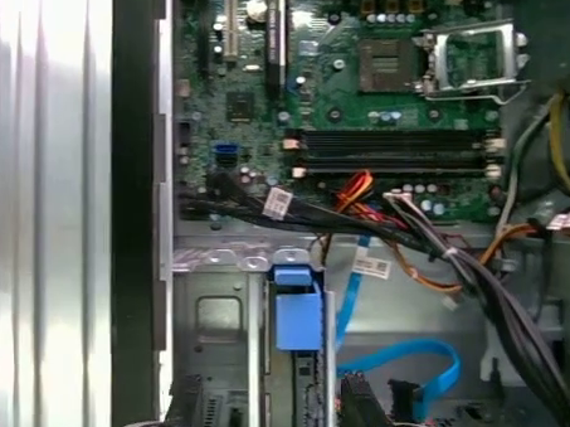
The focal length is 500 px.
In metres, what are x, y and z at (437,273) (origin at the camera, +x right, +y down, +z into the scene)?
(0.116, 0.046, 0.397)

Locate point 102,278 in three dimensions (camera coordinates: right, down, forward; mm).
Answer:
(-144, 52, 386)

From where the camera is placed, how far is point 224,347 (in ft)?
1.271

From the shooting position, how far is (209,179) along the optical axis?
0.339 metres

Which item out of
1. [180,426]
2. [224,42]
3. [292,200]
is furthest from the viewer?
[224,42]

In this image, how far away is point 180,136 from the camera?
0.364 meters

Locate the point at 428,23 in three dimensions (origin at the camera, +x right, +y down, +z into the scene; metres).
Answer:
(0.108, -0.144, 0.383)

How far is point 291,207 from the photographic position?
0.306 m

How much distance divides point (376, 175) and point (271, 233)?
0.090 m

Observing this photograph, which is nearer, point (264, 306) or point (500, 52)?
point (264, 306)

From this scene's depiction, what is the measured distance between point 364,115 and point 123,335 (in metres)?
0.246

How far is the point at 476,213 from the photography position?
0.389 m

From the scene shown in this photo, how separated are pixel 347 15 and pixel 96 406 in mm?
361

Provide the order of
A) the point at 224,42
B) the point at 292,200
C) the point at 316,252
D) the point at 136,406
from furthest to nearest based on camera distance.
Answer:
the point at 224,42 > the point at 316,252 > the point at 292,200 > the point at 136,406

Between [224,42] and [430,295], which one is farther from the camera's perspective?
[430,295]

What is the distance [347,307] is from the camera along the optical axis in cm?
34.2

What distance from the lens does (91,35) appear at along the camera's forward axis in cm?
38.6

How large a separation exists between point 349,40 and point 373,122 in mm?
65

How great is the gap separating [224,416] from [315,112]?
0.746 feet

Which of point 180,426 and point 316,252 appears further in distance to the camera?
point 316,252

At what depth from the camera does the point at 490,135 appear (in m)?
0.374

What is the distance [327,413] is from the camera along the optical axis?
24.3cm

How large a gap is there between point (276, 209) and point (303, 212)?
0.055ft
